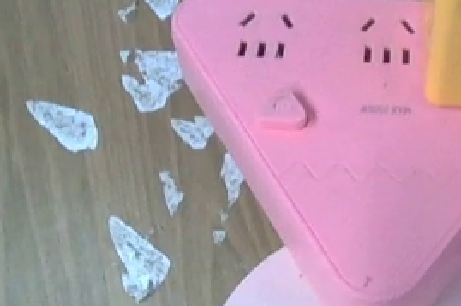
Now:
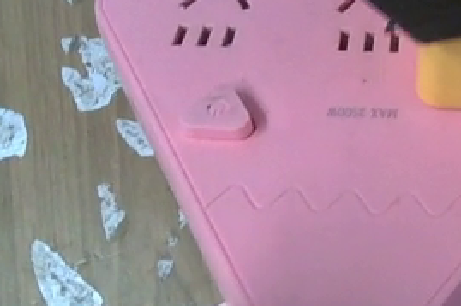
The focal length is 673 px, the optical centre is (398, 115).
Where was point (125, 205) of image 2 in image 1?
[184, 188]
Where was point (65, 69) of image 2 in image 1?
[125, 77]
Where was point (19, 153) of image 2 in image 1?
[92, 146]
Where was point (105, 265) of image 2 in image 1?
[170, 235]
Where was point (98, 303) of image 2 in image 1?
[166, 265]
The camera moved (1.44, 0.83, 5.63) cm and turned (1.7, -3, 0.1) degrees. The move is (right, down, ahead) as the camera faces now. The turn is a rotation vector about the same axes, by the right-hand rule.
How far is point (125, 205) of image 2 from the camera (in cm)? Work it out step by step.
In image 1: (184, 188)
Lens distortion: small
Corrected for the turn = (184, 188) rotated by (-1.7, 3, -0.1) degrees = (222, 207)
Disparity in x = 222 - 125 = 97 px
Pixels from centre = 222 - 398 = -176 px
Depth = (focal length * move right - pixels from centre * move ahead) / disparity = (673 * 1.44 - (-176) * 5.63) / 97 = (969.12 - (-990.88)) / 97 = 1960 / 97 = 20.2 cm
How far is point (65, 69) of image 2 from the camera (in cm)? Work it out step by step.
In image 1: (125, 77)
Lens distortion: small
Corrected for the turn = (125, 77) rotated by (-1.7, 3, -0.1) degrees = (165, 98)
Disparity in x = 165 - 65 = 100 px
Pixels from centre = 165 - 398 = -233 px
Depth = (focal length * move right - pixels from centre * move ahead) / disparity = (673 * 1.44 - (-233) * 5.63) / 100 = (969.12 - (-1311.79)) / 100 = 2280.91 / 100 = 22.8 cm
